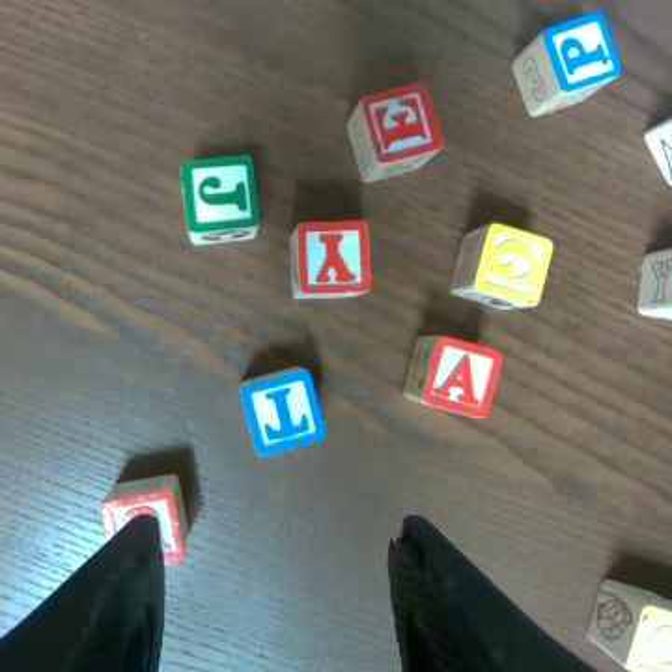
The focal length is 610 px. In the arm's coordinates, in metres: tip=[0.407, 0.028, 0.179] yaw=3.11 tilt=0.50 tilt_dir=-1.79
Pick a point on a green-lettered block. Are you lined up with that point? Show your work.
Green-lettered block: at (217, 178)
Where the gripper would land: (229, 422)
Error right in the image ≈ -0.007 m
Error up in the image ≈ 0.104 m
Image right, in the arm's axes = (cos(yaw), sin(yaw)) = (cos(3.11), sin(3.11)) = (-1.000, 0.032)
Image up, in the arm's axes = (-sin(yaw), cos(yaw)) = (-0.032, -1.000)
Move = error right × image right + error up × image up = -0.007 × (-1.000, 0.032) + 0.104 × (-0.032, -1.000) = (0.004, -0.104) m
New position = tip + move = (0.407, 0.028) + (0.004, -0.104) = (0.411, -0.076) m
Distance to move = √(0.004² + (-0.104)²) = 0.104 m
Lined up (within 0.02 m)? 0.104 ≥ 0.02, so no
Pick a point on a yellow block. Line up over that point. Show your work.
Yellow block: at (516, 254)
Where the gripper would land: (229, 422)
Error right in the image ≈ 0.121 m
Error up in the image ≈ 0.075 m
Image right, in the arm's axes = (cos(yaw), sin(yaw)) = (cos(3.11), sin(3.11)) = (-1.000, 0.032)
Image up, in the arm's axes = (-sin(yaw), cos(yaw)) = (-0.032, -1.000)
Move = error right × image right + error up × image up = 0.121 × (-1.000, 0.032) + 0.075 × (-0.032, -1.000) = (-0.123, -0.071) m
New position = tip + move = (0.407, 0.028) + (-0.123, -0.071) = (0.284, -0.043) m
Distance to move = √((-0.123)² + (-0.071)²) = 0.142 m
Lined up to begin with (within 0.02 m)? 0.142 ≥ 0.02, so no
